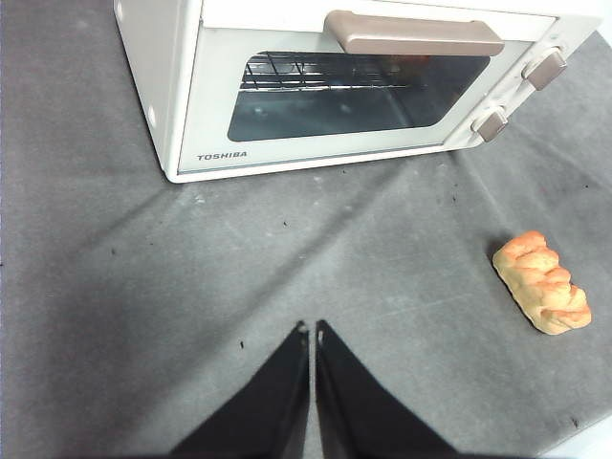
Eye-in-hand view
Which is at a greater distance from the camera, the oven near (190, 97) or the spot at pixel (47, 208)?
spot at pixel (47, 208)
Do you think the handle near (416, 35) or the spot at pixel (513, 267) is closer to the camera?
handle near (416, 35)
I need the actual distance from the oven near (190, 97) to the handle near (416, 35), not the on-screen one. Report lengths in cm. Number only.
14.5
